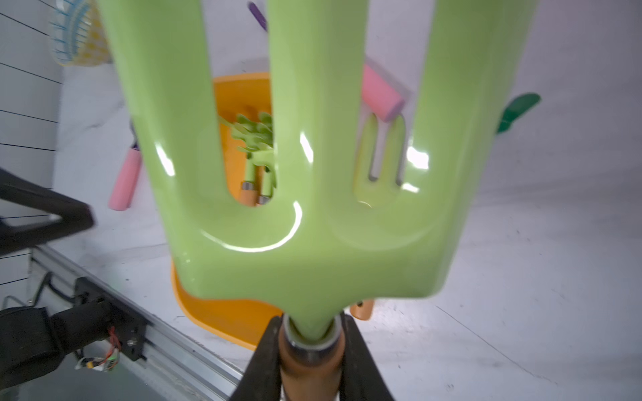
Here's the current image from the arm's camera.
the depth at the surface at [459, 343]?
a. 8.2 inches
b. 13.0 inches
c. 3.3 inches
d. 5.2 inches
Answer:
a. 8.2 inches
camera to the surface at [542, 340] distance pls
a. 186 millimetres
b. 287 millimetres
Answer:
a. 186 millimetres
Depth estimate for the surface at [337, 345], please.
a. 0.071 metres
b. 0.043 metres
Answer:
a. 0.071 metres
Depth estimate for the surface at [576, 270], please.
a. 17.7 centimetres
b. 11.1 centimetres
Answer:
a. 17.7 centimetres
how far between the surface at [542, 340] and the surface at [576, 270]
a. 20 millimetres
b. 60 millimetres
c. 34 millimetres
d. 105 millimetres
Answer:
b. 60 millimetres
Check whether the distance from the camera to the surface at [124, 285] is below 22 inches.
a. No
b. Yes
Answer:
b. Yes
